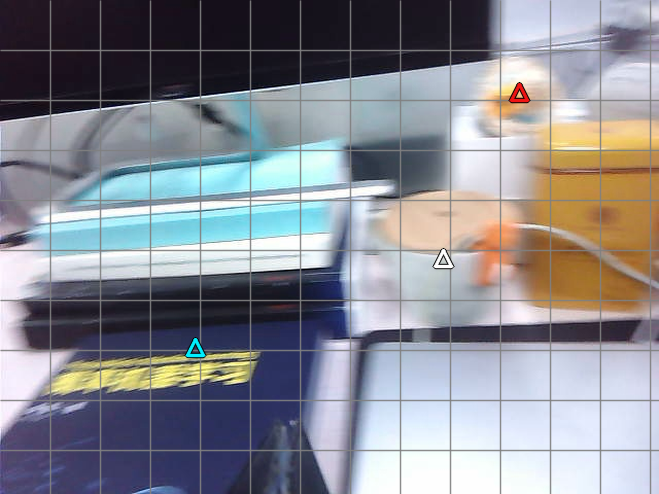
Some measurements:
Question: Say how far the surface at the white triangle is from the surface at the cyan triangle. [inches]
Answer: Around 7.6 inches.

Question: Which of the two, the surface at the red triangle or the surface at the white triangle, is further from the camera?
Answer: the surface at the red triangle

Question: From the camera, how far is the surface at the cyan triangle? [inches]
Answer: About 13.8 inches from the camera.

